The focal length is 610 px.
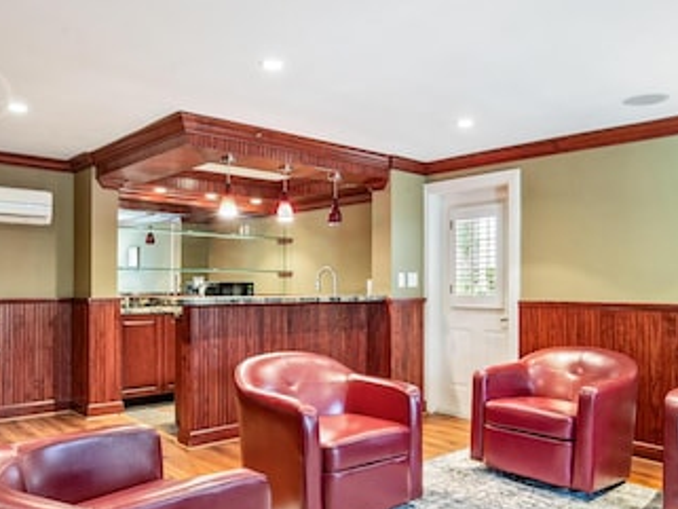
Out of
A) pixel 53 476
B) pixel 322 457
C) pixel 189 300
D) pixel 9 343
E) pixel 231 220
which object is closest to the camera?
pixel 53 476

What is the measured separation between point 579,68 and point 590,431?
1.94 m

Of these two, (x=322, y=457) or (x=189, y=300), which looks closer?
(x=322, y=457)

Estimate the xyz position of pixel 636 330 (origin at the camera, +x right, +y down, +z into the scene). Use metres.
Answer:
(2.06, 0.56, 4.47)

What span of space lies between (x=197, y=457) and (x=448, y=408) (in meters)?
2.59

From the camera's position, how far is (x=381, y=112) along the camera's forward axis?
4204 millimetres

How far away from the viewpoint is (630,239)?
15.0 feet

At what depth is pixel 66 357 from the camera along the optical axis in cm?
537

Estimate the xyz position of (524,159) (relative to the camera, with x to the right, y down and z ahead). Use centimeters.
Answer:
(144, -72, 516)

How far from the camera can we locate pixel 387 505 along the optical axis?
119 inches

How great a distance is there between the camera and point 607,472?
11.6 feet

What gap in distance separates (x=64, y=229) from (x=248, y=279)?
2813 millimetres

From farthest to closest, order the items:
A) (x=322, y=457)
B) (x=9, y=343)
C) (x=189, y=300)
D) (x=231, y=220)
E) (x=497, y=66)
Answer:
(x=231, y=220) → (x=9, y=343) → (x=189, y=300) → (x=497, y=66) → (x=322, y=457)

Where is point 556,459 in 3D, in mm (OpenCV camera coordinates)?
(1216, 1174, 3486)

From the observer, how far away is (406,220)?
563 cm

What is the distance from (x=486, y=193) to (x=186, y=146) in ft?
8.74

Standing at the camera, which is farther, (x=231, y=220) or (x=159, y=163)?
(x=231, y=220)

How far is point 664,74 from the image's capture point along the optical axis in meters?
3.60

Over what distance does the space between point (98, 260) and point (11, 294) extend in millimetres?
811

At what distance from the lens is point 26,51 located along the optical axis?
2.99 meters

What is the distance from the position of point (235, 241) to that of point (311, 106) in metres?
4.33

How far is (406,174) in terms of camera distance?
567 cm
